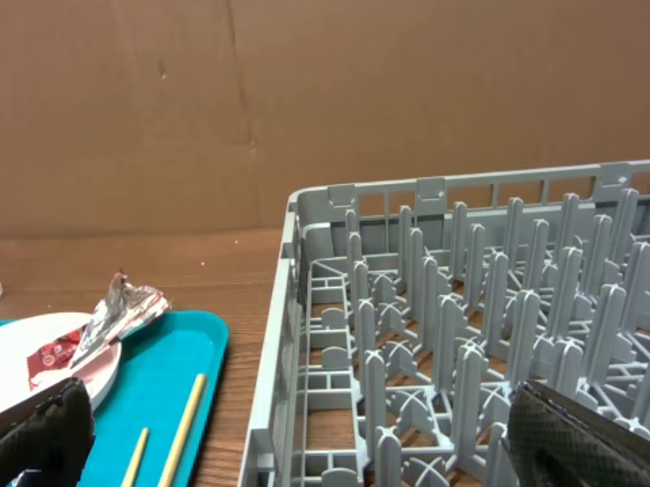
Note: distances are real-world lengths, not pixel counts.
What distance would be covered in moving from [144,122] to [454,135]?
41.2cm

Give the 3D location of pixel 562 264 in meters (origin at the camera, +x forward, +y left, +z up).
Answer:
(0.343, -0.180, -0.016)

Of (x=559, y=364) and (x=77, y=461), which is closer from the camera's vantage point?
(x=77, y=461)

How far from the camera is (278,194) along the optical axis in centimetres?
61.9

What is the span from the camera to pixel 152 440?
306 mm

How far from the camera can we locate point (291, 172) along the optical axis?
604 millimetres

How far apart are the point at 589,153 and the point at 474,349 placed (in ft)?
1.489

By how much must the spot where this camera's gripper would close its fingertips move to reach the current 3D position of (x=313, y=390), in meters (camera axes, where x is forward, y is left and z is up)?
(0.231, 0.003, -0.074)

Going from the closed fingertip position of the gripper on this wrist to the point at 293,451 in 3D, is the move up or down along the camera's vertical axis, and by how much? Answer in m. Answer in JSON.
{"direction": "down", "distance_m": 0.081}

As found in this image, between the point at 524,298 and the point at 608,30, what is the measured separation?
405 millimetres

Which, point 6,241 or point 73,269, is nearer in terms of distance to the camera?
point 73,269

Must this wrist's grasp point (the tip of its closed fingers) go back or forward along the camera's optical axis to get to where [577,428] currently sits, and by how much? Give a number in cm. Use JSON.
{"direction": "back", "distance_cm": 1.9}

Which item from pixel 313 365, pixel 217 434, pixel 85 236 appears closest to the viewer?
pixel 217 434

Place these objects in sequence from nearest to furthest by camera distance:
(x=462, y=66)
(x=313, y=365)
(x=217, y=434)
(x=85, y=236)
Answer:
1. (x=217, y=434)
2. (x=313, y=365)
3. (x=462, y=66)
4. (x=85, y=236)

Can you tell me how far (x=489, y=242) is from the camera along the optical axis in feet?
1.582

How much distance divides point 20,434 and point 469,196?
0.488 meters

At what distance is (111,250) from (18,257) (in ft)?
0.471

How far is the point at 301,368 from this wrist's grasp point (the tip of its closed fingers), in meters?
0.236

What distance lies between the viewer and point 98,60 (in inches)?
21.60

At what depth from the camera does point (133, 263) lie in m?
0.572

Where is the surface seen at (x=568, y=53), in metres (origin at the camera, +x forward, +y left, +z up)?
(0.524, -0.282, 0.221)

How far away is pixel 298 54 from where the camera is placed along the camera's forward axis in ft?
1.755

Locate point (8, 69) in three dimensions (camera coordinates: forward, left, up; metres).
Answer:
(0.560, 0.426, 0.235)

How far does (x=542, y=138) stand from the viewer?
568 mm

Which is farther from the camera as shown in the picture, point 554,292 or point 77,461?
point 554,292

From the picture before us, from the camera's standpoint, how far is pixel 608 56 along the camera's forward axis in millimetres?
525

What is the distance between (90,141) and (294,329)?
469mm
